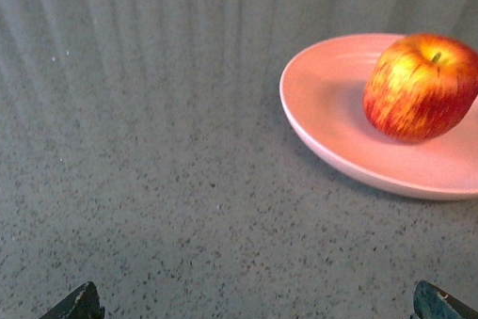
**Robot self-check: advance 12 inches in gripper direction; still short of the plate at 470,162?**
No.

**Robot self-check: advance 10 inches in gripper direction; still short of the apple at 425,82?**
No.

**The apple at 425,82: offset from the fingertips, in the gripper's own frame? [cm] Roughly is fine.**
12 centimeters right, 2 centimeters up, 17 centimeters forward.

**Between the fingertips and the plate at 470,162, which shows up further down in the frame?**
The fingertips.

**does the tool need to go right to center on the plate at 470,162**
Yes.

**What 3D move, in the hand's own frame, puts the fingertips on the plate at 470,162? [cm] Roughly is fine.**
18 centimeters right, 4 centimeters down, 17 centimeters forward.

